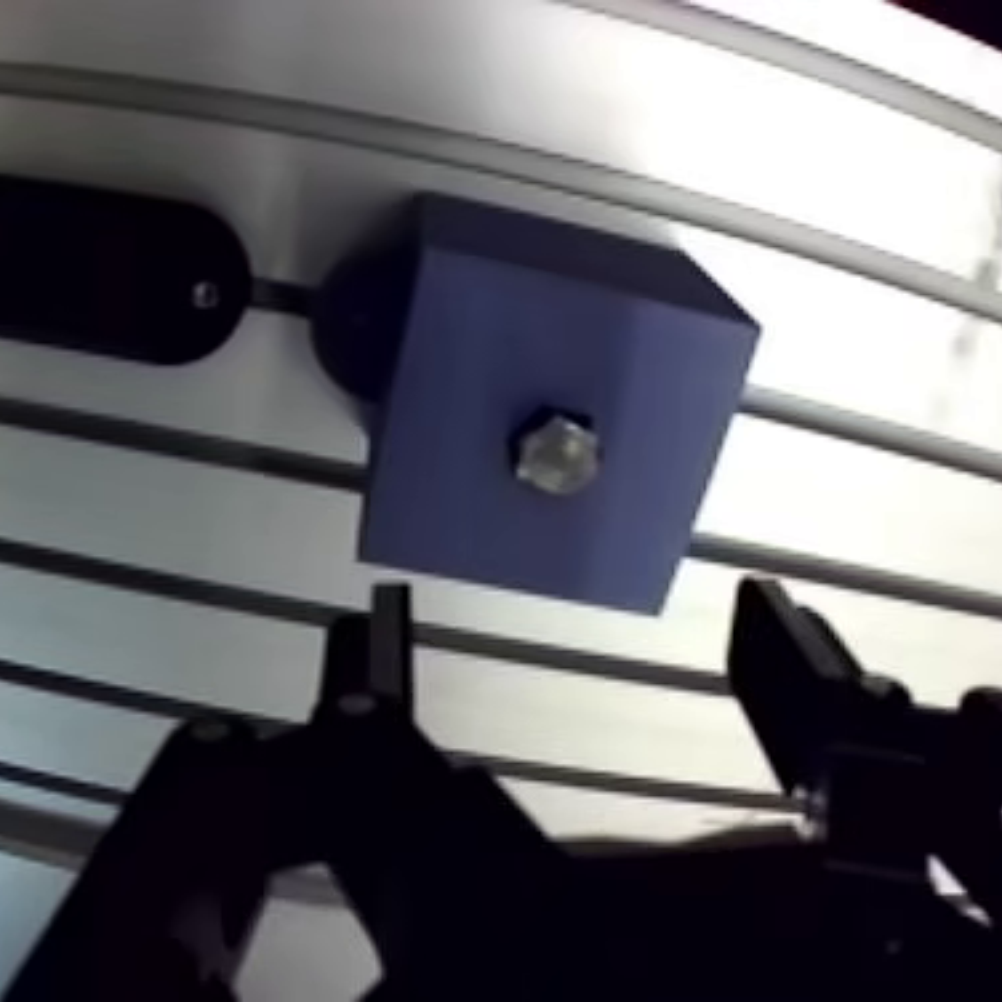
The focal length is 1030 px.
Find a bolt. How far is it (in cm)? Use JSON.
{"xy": [552, 454], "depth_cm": 21.7}
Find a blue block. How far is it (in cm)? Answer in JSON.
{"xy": [606, 334], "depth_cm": 20.8}
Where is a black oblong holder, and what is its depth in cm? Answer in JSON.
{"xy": [73, 262], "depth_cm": 25.9}
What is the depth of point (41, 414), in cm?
30.0
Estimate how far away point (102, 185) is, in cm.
26.3
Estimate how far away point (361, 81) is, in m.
0.25
